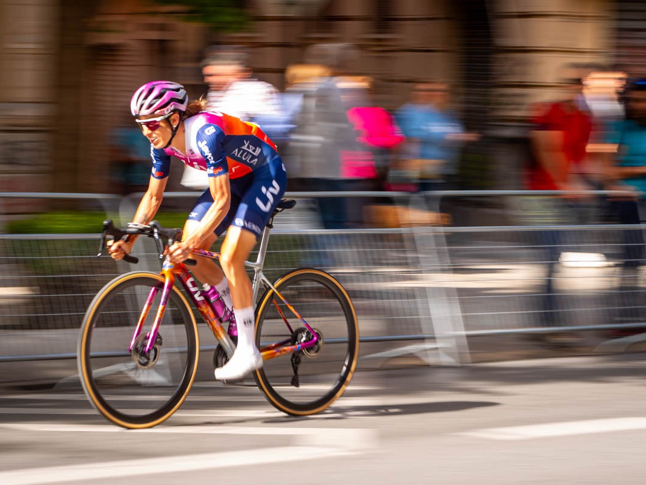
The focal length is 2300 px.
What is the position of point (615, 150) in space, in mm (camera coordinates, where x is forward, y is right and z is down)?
(17475, 2225, -702)

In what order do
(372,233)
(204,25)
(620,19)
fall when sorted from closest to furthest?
(372,233) < (204,25) < (620,19)

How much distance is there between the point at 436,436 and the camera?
1067 cm

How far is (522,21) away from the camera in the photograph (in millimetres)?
26131

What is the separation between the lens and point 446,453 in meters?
10.0

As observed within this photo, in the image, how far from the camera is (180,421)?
1135cm

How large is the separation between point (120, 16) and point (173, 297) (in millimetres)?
10632

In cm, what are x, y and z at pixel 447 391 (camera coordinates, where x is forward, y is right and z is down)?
(1306, 71, 85)

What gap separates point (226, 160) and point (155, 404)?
1.23 metres

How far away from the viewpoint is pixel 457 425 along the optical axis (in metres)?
11.2

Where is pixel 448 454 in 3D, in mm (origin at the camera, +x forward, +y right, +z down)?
(9955, 543, 917)

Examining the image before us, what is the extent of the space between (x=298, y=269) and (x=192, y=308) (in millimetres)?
856

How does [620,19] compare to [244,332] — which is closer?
[244,332]

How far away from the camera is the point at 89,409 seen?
1182 centimetres

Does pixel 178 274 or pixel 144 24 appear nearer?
pixel 178 274

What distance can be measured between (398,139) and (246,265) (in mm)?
7809

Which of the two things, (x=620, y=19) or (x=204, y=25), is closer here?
(x=204, y=25)

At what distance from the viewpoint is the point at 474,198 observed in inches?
609

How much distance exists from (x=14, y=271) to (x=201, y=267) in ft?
5.70

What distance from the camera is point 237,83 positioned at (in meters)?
16.5

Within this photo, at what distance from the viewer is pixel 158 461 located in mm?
9568

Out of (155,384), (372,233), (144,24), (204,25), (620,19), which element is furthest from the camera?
(620,19)

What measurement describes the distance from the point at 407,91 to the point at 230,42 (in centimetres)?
415
